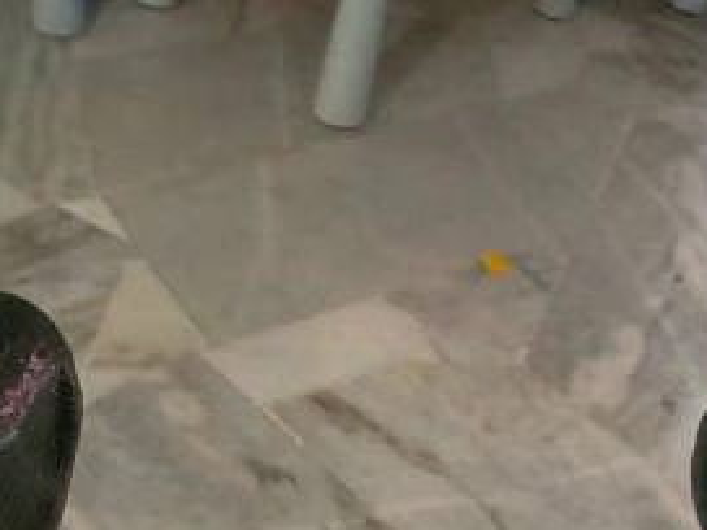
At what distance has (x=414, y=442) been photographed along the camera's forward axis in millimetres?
1176

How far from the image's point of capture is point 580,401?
128.4 centimetres

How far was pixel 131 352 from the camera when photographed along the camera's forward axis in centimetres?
119.7

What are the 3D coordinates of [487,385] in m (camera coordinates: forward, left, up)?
(1.270, -0.160, -0.147)

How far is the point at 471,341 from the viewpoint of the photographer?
4.346 ft

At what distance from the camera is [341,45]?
155.3 centimetres

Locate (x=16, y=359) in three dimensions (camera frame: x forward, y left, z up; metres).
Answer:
(0.087, 0.028, -0.008)

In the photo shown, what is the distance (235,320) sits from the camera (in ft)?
4.170

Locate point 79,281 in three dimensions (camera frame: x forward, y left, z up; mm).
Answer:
(1273, 328, -22)

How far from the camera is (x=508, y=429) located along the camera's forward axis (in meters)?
1.223

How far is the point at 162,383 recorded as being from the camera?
117.1 cm

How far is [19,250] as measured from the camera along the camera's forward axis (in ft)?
4.249
